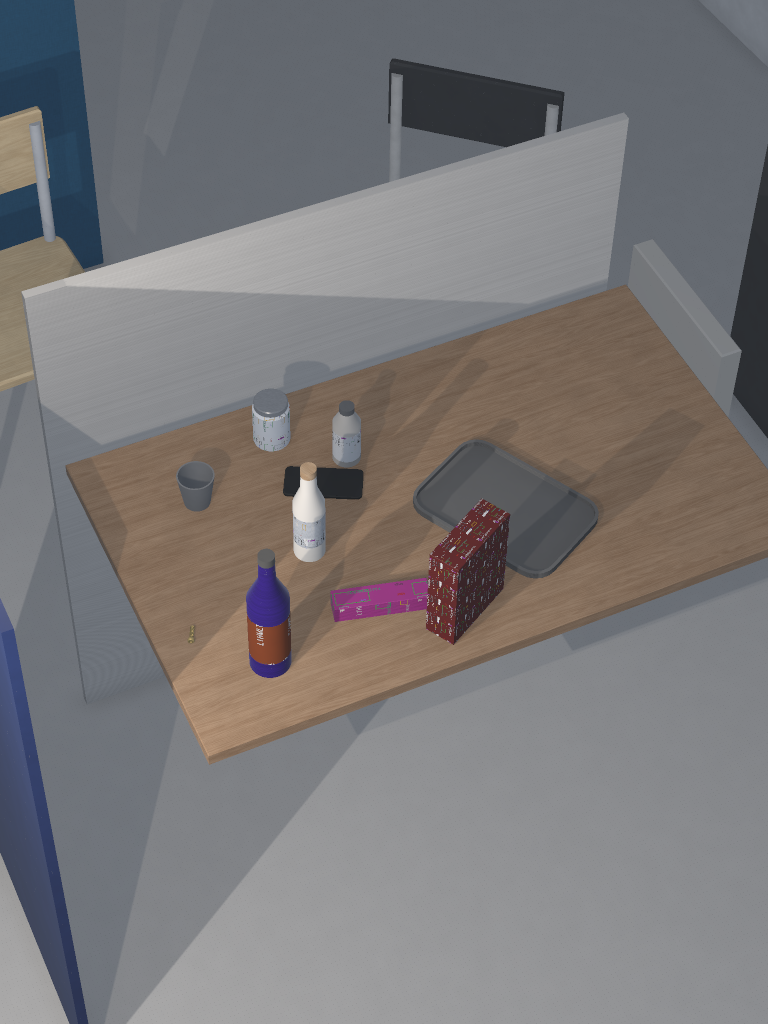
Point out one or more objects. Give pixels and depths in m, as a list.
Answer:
- bottle [346,435]: 4.137 m
- cup [196,484]: 4.145 m

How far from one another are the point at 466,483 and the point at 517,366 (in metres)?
0.338

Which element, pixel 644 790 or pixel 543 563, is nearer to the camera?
pixel 543 563

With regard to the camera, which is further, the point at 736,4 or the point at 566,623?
the point at 736,4

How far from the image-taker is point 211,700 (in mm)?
3845

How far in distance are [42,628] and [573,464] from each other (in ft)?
4.904

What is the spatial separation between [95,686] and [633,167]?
2318 millimetres

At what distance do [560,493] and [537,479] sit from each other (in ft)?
0.182

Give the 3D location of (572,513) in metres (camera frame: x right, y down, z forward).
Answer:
(0.360, 0.003, 4.136)

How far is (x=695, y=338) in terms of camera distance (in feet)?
15.995

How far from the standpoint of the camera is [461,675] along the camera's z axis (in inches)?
197.16

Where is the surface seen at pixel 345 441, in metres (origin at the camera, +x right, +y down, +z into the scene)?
(-0.074, -0.135, 4.150)

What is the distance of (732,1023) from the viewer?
14.595 feet

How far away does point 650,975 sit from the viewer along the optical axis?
4516 mm

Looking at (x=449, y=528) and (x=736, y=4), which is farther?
(x=736, y=4)

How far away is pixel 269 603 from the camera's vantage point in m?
3.727

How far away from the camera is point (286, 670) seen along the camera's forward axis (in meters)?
3.885

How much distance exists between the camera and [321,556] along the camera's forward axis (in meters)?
4.056
